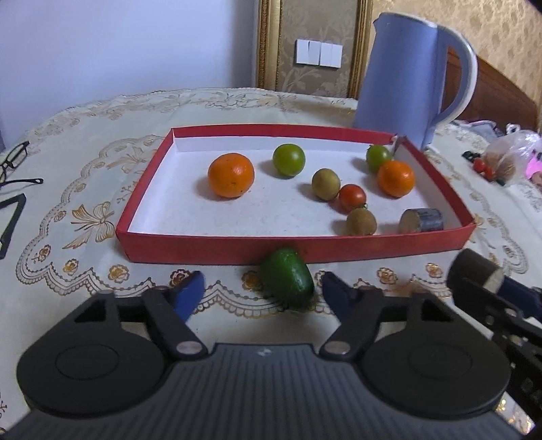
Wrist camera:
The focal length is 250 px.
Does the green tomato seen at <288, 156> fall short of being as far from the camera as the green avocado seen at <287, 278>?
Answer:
no
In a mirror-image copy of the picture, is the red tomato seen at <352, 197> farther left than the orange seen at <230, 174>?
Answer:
yes
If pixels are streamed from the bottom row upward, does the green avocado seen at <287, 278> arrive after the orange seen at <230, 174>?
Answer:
no
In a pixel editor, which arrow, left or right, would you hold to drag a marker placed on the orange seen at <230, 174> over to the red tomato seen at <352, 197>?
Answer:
right
